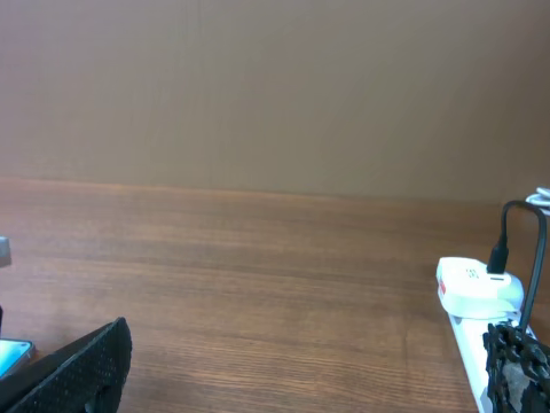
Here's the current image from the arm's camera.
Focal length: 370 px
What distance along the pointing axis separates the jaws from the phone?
About 15.7 cm.
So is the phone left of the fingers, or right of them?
Left.
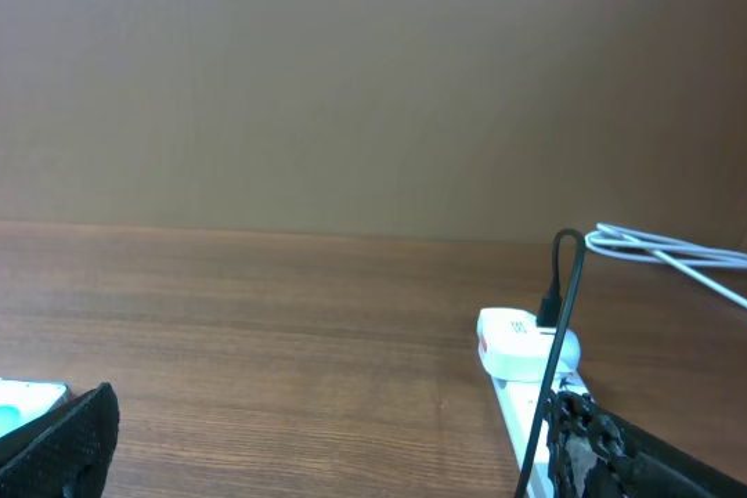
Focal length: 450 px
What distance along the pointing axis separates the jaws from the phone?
About 18.0 cm.
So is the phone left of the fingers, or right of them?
Left.
